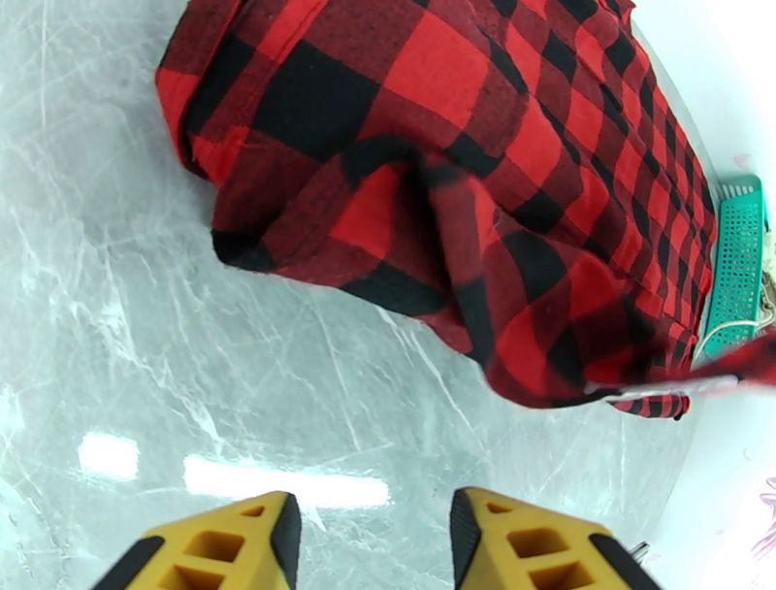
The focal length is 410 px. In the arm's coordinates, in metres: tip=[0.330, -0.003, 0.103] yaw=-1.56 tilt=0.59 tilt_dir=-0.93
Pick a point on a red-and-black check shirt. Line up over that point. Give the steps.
Red-and-black check shirt: pixel (430, 130)
Going straight down, the gripper lands at: (275, 386)
Offset right in the picture ≈ 0.055 m
Offset up in the picture ≈ 0.108 m
Picture right, in the arm's axes = (cos(yaw), sin(yaw)) = (cos(-1.56), sin(-1.56)) = (0.011, -1.000)
Picture up, in the arm's axes = (-sin(yaw), cos(yaw)) = (1.000, 0.011)
Move = offset right · picture right + offset up · picture up = 0.055 · (0.011, -1.000) + 0.108 · (1.000, 0.011) = (0.109, -0.054) m
Goal = tip + move = (0.330, -0.003) + (0.109, -0.054) = (0.439, -0.057) m
Distance to move = √(0.109² + (-0.054)²) = 0.122 m
Lined up already (within 0.02 m)? 0.122 ≥ 0.02, so no
